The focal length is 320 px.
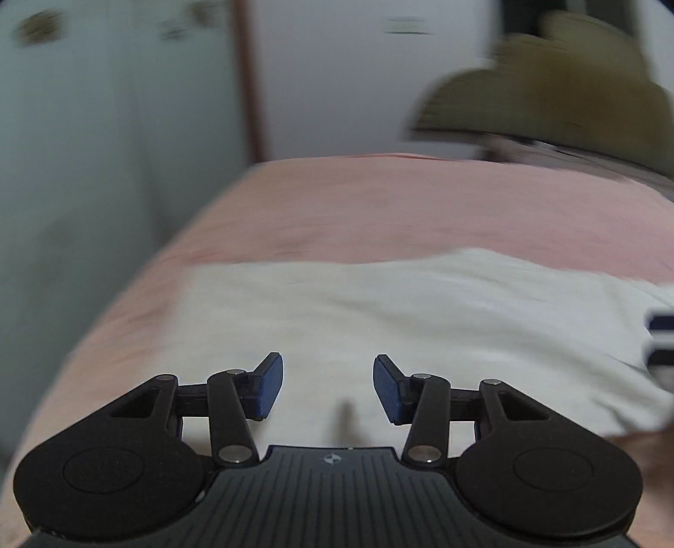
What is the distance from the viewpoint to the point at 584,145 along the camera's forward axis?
119.5cm

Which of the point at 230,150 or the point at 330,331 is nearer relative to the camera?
the point at 330,331

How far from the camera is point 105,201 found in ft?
1.953

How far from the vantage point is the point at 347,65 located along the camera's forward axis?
4.224 ft

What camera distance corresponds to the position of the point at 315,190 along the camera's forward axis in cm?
57.5

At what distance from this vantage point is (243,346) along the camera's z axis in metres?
0.232

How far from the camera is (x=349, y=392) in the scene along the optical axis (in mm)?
204

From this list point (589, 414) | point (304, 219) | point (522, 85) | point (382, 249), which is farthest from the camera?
point (522, 85)

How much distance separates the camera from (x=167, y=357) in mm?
224

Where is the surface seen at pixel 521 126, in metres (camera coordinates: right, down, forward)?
(0.891, -0.722, 1.253)

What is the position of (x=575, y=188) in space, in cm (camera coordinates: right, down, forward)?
(58.1, -21.3, 60.8)

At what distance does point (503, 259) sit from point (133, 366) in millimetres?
381

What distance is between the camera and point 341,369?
0.220 metres

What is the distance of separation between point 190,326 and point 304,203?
0.322 meters

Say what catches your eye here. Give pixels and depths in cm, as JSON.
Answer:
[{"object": "white pants", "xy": [422, 323], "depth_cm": 25.3}, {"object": "pink bed", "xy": [422, 202], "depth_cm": 52.3}]

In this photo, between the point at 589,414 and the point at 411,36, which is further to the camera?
the point at 411,36

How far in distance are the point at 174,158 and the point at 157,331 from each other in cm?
83.0

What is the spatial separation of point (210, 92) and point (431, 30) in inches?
40.24
